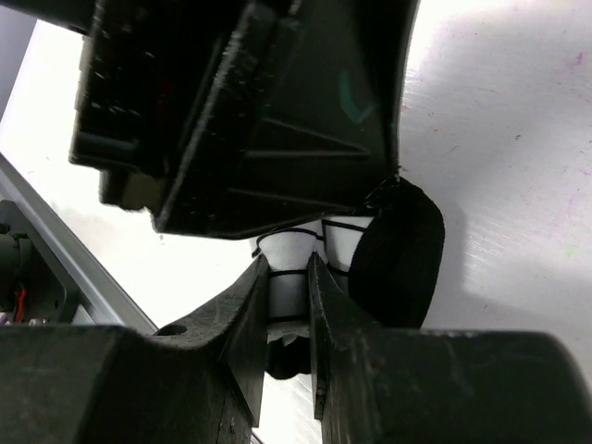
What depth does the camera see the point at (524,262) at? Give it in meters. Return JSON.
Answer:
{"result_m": 0.117}
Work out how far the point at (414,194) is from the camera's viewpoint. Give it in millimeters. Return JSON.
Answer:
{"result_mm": 137}
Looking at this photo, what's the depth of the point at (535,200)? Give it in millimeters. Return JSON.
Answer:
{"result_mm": 118}
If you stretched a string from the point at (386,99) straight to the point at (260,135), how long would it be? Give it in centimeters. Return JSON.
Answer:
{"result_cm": 3.8}
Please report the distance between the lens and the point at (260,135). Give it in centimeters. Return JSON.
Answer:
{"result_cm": 7.6}
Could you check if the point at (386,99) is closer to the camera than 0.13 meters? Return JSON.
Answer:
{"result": true}
